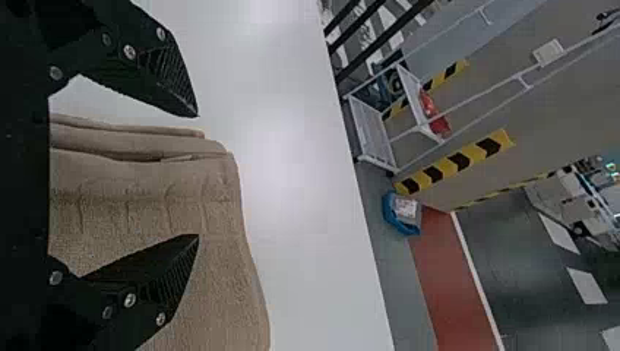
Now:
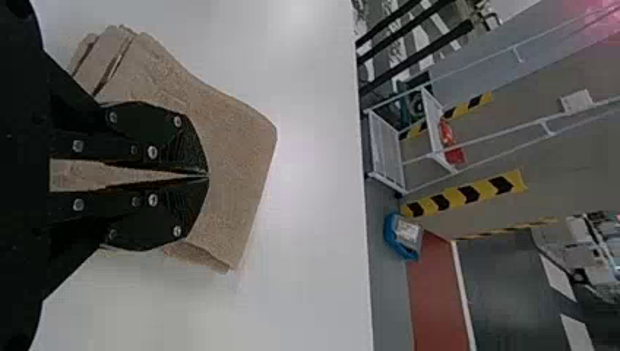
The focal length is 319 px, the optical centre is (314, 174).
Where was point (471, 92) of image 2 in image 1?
[445, 62]
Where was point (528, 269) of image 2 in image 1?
[530, 230]
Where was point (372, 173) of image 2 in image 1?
[361, 156]
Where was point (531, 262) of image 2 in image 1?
[531, 222]
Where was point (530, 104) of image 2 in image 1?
[504, 63]
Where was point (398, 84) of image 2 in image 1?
[373, 66]
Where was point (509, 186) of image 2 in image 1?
[497, 146]
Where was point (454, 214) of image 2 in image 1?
[448, 184]
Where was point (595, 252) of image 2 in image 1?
[591, 203]
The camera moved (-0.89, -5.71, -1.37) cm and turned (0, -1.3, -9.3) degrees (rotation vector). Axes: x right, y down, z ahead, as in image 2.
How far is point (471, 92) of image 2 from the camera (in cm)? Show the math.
In image 1: (445, 62)
Lens distortion: small
Corrected for the turn = (445, 62) rotated by (0, 1.3, 9.3) degrees = (470, 84)
Disparity in y = 84 - 92 = -8 px, too small to triangulate
Depth by eye ≈ 226.1 cm
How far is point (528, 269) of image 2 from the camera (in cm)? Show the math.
In image 1: (530, 230)
Lens distortion: small
Corrected for the turn = (530, 230) rotated by (0, 1.3, 9.3) degrees = (529, 266)
Disparity in y = 266 - 269 = -3 px, too small to triangulate
Depth by eye ≈ 444.6 cm
